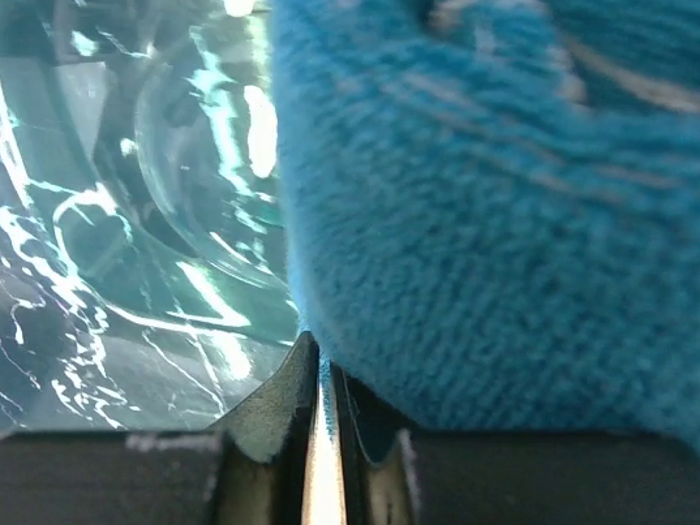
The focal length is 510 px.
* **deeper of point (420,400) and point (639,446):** Point (420,400).
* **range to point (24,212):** 7.4 inches.
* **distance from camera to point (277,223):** 6.7 inches.
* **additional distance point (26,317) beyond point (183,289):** 1.3 inches.
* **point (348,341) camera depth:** 4.2 inches.
